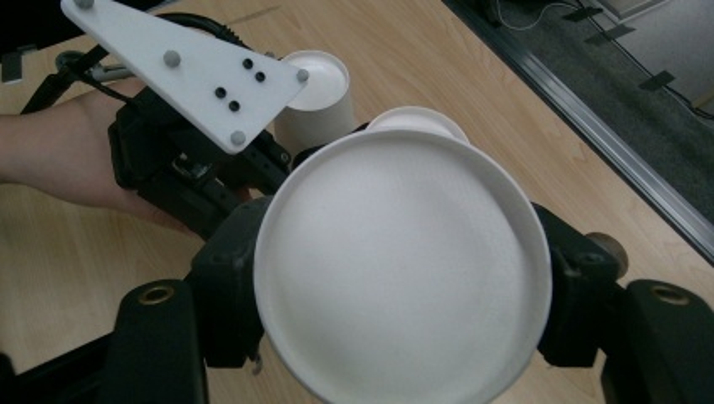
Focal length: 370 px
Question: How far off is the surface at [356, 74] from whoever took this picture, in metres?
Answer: 0.447 metres

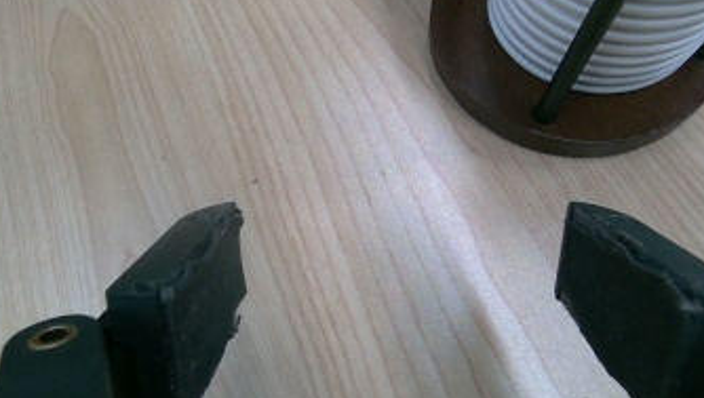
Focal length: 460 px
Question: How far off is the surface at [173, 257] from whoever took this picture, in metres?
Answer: 0.074 metres

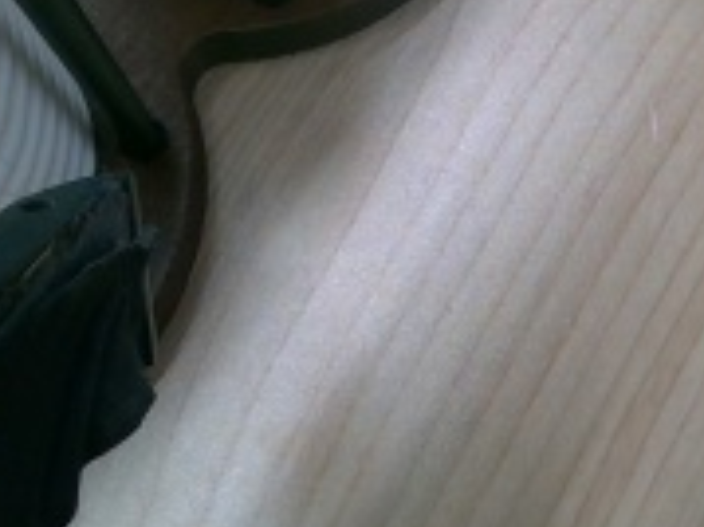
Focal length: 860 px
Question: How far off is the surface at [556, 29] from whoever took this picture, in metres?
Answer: 0.166 metres

